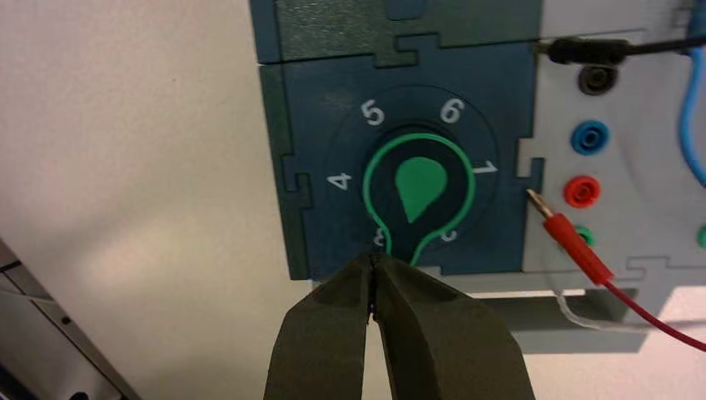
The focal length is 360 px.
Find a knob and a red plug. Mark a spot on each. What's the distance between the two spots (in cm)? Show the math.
Knob: pixel (420, 197), depth ≈ 13.3 cm
Red plug: pixel (566, 228), depth ≈ 13.4 cm
Offset across the image ≈ 5.8 cm
Depth offset = 13.4 - 13.3 = 0.1 cm
Straight-line distance = √(offset across the image² + depth offset²) = √(5.8² + 0.1²) = 5.8 cm
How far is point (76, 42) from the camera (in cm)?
22.9
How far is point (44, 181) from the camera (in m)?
0.26
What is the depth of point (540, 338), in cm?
17.1
